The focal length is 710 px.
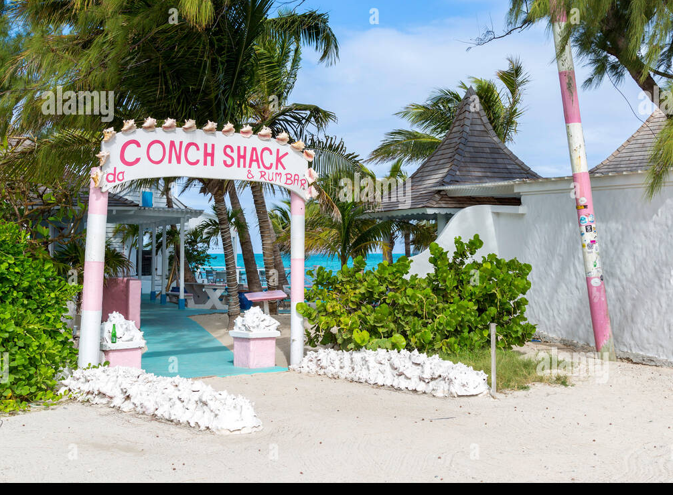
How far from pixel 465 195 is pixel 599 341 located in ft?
14.5

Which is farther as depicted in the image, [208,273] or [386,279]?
[208,273]

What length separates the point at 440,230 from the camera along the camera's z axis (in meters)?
14.7

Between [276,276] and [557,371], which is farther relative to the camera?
[276,276]

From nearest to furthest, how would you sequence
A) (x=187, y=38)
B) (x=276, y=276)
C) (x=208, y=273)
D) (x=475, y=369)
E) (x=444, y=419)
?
(x=444, y=419) < (x=475, y=369) < (x=187, y=38) < (x=276, y=276) < (x=208, y=273)

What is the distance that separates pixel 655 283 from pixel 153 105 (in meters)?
9.10

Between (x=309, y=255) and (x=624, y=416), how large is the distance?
1824cm

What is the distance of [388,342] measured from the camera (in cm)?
933

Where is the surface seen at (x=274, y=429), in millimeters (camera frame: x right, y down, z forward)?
(-572, 1694, 6784)

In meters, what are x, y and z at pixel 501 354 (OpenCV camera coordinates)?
(2.17, 1.41, 9.33)

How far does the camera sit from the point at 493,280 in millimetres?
9786

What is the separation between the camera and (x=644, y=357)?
1013 centimetres

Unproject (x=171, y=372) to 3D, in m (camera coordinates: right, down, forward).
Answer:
(-2.23, 1.69, 9.91)

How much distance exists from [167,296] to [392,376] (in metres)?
15.2

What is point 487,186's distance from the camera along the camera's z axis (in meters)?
13.0

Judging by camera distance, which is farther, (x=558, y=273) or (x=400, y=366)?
(x=558, y=273)

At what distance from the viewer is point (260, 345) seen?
10.3 metres

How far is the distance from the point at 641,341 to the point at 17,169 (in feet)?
33.5

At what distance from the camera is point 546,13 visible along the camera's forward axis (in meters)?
9.59

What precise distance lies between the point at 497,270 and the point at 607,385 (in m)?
2.02

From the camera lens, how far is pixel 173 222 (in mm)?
21244

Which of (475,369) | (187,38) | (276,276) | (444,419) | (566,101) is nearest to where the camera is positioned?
(444,419)

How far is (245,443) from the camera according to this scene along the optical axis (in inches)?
247
